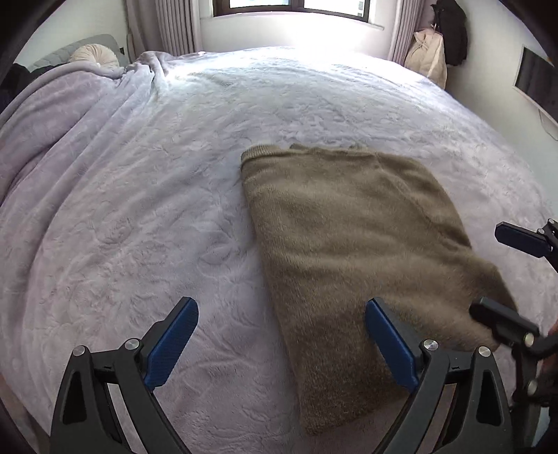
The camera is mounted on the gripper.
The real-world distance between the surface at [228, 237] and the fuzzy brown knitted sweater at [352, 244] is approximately 0.11 metres.
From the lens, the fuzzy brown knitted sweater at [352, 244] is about 0.15 metres away.
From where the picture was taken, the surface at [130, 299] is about 0.16 metres away.
